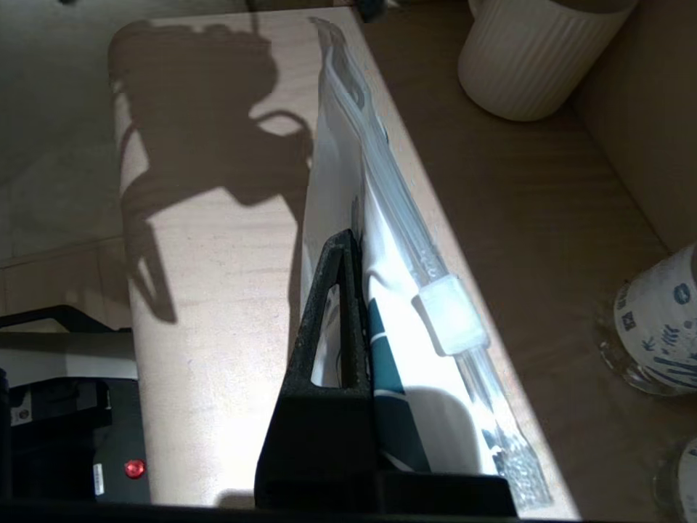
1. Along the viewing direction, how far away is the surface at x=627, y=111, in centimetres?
34.5 cm
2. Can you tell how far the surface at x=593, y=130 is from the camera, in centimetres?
37.6 cm
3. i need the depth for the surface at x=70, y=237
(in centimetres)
104.0 cm
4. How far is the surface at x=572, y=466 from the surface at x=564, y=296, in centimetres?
10.3 cm
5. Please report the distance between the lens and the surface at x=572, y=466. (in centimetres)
24.8 cm
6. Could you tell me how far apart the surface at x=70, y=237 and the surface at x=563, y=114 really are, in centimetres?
104.4 cm
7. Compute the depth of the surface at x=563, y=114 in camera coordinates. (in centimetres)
39.8 cm
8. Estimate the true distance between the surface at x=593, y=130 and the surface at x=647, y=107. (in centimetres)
4.7 cm
